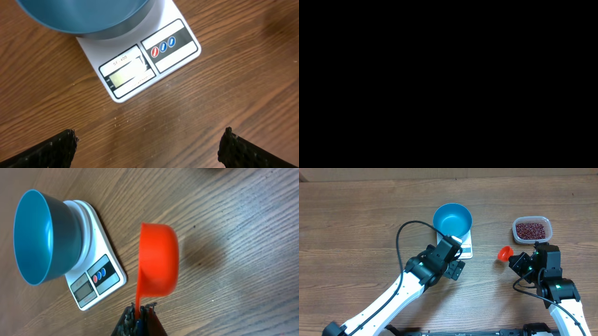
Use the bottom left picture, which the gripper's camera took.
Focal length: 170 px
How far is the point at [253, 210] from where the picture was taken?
19.1 centimeters.
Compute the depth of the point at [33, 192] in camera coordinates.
27.7 centimeters.
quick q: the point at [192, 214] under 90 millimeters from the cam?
No.
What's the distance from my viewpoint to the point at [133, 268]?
28.9 centimeters.
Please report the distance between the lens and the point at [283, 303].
17.7 centimeters.
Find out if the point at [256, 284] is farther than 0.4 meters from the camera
No.
